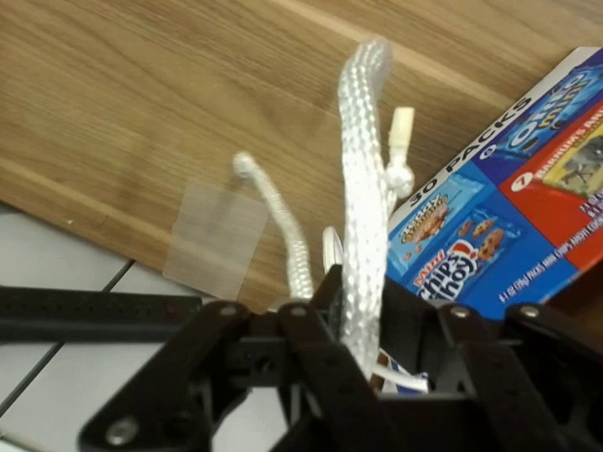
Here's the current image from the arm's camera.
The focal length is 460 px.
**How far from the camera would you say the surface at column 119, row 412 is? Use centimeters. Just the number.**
8.5

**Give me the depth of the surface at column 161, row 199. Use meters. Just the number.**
0.491

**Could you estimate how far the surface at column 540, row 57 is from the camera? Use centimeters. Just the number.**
40.0

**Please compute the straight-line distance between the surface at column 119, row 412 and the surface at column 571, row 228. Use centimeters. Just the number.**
23.8

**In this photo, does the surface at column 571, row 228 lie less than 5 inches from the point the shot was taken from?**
no

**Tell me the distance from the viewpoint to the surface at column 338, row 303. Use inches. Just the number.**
5.9

